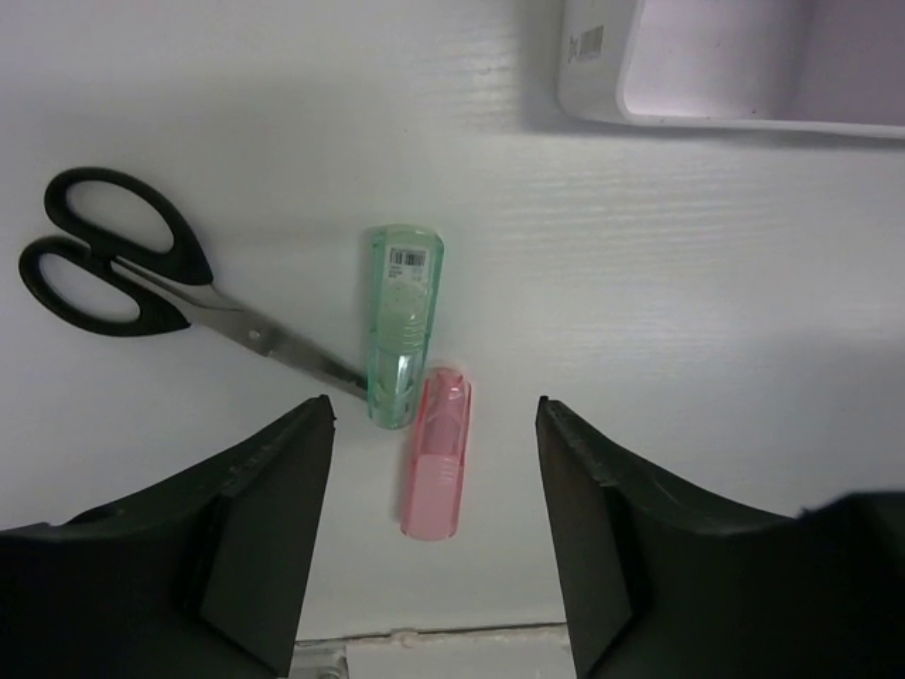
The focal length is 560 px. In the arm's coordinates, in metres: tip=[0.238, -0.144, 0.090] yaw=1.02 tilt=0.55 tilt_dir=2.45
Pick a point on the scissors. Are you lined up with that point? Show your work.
Scissors: at (174, 293)
Going straight down, the gripper lands at: (423, 327)
Gap right in the image ≈ -0.096 m
Gap up in the image ≈ 0.014 m
Image right, in the arm's axes = (cos(yaw), sin(yaw)) = (cos(1.02), sin(1.02)) = (0.523, 0.852)
Image up, in the arm's axes = (-sin(yaw), cos(yaw)) = (-0.852, 0.523)
Move = gap right * image right + gap up * image up = -0.096 * (0.523, 0.852) + 0.014 * (-0.852, 0.523) = (-0.062, -0.074) m
New position = tip + move = (0.238, -0.144) + (-0.062, -0.074) = (0.176, -0.218) m
Distance to move = sqrt((-0.062)^2 + (-0.074)^2) = 0.097 m
Lined up (within 0.02 m)? 0.097 >= 0.02, so no
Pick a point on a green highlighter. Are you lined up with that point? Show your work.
Green highlighter: at (406, 251)
Going straight down, the gripper lands at: (423, 327)
Gap right in the image ≈ -0.006 m
Gap up in the image ≈ 0.030 m
Image right, in the arm's axes = (cos(yaw), sin(yaw)) = (cos(1.02), sin(1.02)) = (0.523, 0.852)
Image up, in the arm's axes = (-sin(yaw), cos(yaw)) = (-0.852, 0.523)
Move = gap right * image right + gap up * image up = -0.006 * (0.523, 0.852) + 0.030 * (-0.852, 0.523) = (-0.029, 0.011) m
New position = tip + move = (0.238, -0.144) + (-0.029, 0.011) = (0.209, -0.133) m
Distance to move = sqrt((-0.029)^2 + 0.011^2) = 0.031 m
Lined up (within 0.02 m)? 0.031 >= 0.02, so no
